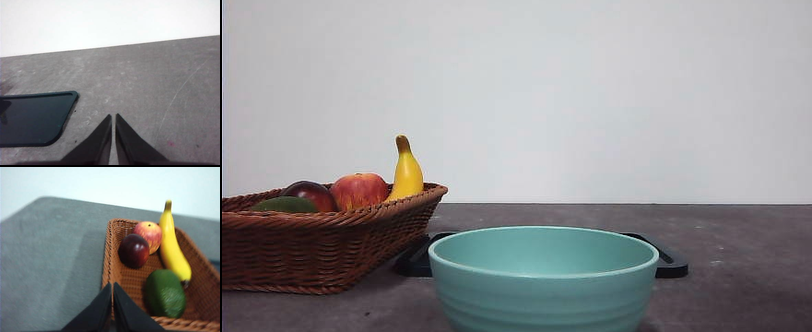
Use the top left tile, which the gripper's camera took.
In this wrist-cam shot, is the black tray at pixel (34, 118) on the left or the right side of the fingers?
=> left
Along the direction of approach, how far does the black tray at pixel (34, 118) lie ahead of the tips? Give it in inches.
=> 7.1
